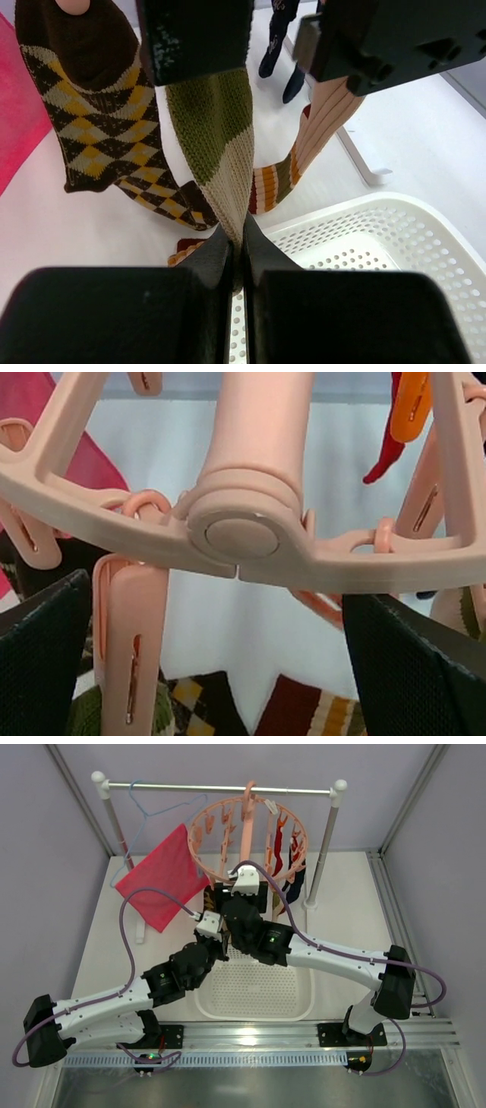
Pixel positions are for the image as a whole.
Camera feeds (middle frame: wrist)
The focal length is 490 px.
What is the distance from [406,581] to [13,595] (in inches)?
17.64

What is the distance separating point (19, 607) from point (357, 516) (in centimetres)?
46.0

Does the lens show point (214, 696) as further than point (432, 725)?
Yes

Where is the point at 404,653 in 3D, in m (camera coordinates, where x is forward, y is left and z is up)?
(0.099, -0.032, -0.019)

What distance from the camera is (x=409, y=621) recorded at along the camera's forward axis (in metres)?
0.107

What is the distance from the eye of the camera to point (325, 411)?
61.9 cm

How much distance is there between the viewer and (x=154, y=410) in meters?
0.618

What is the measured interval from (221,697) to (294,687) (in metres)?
0.064

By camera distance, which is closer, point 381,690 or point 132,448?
point 381,690

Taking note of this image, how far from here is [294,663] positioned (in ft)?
1.484

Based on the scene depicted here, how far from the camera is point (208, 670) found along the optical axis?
1.470 ft

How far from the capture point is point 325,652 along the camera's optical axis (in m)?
0.458

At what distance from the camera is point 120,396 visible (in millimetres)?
632

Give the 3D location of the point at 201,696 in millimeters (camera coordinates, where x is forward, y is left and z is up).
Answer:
(434, 37, -123)

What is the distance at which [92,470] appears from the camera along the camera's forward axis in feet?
1.608

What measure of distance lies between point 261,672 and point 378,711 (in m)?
0.341

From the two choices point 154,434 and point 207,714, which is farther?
point 154,434
